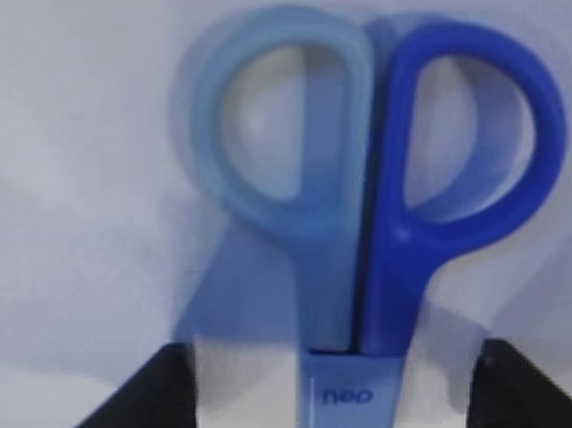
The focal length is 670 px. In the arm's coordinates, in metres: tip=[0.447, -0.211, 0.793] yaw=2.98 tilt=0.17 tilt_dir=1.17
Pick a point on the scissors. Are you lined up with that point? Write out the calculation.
Scissors: pixel (365, 254)
Going straight down, the gripper lands at: (329, 361)
Offset right in the picture ~ 0.006 m
Offset up in the picture ~ 0.026 m
Picture right, in the arm's axes = (cos(yaw), sin(yaw)) = (cos(2.98), sin(2.98)) = (-0.987, 0.161)
Picture up, in the arm's axes = (-sin(yaw), cos(yaw)) = (-0.161, -0.987)
Move = offset right * picture right + offset up * picture up = 0.006 * (-0.987, 0.161) + 0.026 * (-0.161, -0.987) = (-0.010, -0.025) m
New position = tip + move = (0.447, -0.211) + (-0.010, -0.025) = (0.437, -0.236) m
Distance to move = sqrt((-0.010)**2 + (-0.025)**2) = 0.027 m
Lined up (within 0.02 m)? 0.027 >= 0.02, so no
